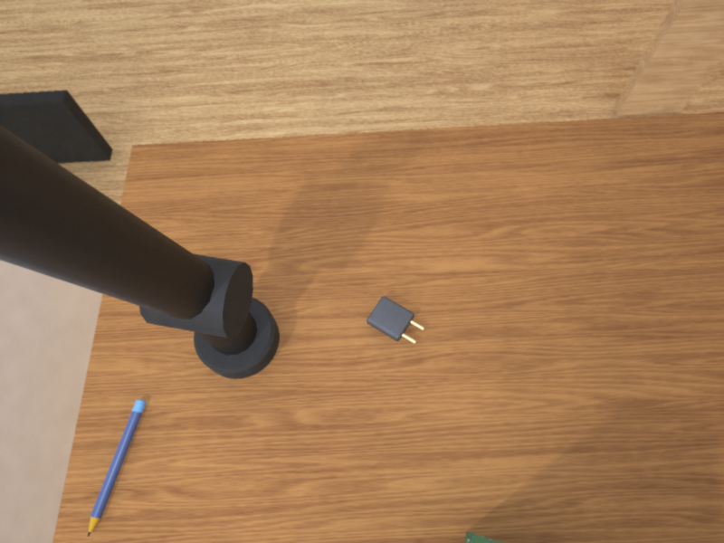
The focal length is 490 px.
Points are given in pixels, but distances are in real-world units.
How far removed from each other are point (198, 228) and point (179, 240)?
0.03m

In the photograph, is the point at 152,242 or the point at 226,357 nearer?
the point at 152,242

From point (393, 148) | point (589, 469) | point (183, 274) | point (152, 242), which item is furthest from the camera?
point (393, 148)

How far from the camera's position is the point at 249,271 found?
1.502ft

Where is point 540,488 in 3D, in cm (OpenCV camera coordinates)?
(18.3, 22.2, 50.2)

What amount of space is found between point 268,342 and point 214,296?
0.480 ft

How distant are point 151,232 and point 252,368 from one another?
0.26 metres

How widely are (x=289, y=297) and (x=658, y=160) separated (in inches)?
20.85

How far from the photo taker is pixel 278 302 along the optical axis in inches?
23.61

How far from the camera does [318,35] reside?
1.74m

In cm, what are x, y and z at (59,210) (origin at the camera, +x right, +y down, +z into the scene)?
(-14.0, -2.8, 22.6)

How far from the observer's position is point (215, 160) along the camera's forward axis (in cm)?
69.5

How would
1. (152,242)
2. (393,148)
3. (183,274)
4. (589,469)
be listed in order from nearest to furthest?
(152,242) → (183,274) → (589,469) → (393,148)

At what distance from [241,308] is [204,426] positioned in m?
0.17

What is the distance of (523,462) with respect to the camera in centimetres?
51.3

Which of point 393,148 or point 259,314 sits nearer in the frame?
point 259,314

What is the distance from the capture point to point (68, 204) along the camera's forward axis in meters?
0.23

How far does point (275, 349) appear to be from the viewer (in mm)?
564

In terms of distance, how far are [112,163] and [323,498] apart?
4.566ft

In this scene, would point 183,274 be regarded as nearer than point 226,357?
Yes

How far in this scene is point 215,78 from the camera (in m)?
1.67

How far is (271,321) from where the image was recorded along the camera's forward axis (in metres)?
0.56

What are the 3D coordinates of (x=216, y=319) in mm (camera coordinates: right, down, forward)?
(-123, 41, 414)
